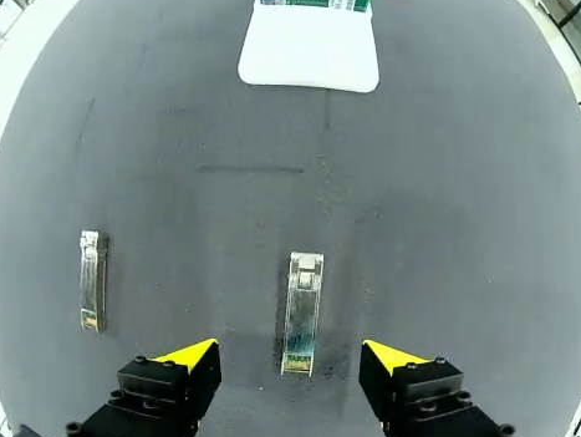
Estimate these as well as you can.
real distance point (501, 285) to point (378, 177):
4 inches.
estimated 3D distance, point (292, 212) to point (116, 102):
6 inches.
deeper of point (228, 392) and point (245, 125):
Point (245, 125).
